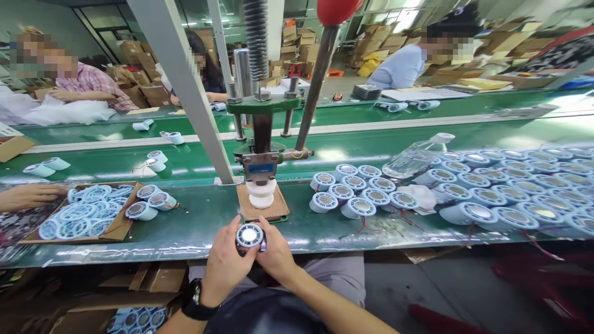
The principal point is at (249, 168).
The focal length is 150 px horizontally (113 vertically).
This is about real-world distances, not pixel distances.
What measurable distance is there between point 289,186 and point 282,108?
1.220 feet

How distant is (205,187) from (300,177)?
32.3cm

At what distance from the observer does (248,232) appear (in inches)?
12.64

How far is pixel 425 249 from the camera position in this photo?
1.996 ft

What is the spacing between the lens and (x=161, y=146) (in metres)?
0.752

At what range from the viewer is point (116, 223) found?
1.157 ft

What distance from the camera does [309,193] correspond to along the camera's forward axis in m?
0.447

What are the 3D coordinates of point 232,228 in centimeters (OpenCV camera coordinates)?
(-3.2, 15.3, 28.0)

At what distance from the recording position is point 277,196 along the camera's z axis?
15.74 inches

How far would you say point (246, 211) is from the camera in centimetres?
38.1

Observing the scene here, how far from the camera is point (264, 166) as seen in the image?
229 millimetres

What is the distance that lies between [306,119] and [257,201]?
0.889ft

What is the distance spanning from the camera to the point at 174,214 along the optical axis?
42.4 cm

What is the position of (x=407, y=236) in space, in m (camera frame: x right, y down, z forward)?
(0.381, 0.216, 0.350)

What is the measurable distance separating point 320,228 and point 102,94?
62.34 inches

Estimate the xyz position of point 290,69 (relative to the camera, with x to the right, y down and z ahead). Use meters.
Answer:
(1.071, -3.427, 3.812)
